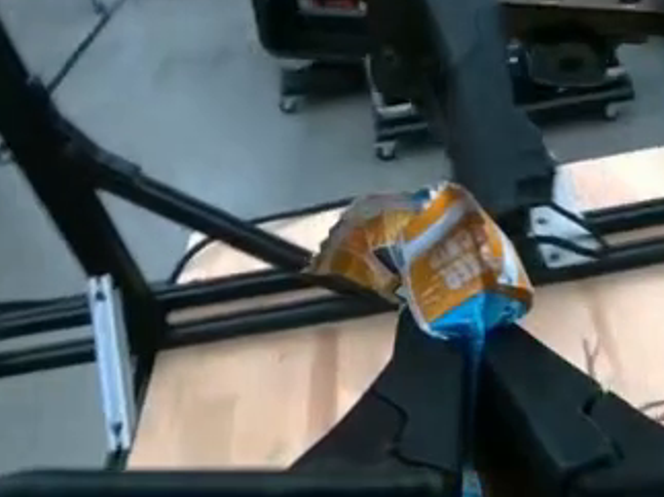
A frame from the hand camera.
Is the surface at (79, 35) nearer the camera than the surface at (214, 366) is? Format: JSON
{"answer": false}
How much farther off is the surface at (136, 50) than the surface at (255, 354), in metres? Format: JSON
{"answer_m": 3.09}
Judging from the image, how far is the surface at (136, 50) from the surface at (214, 366), in metres? Format: JSON
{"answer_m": 3.46}
What's the depth of the surface at (272, 83) in this frame, in metres? Format: JSON
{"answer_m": 3.02}
Checking: how far is the surface at (255, 354) from the surface at (93, 97), in metres? Format: JSON
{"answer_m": 3.04}
Which is the more distant of the surface at (93, 97) and the surface at (161, 428)? Format: JSON
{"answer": "surface at (93, 97)"}
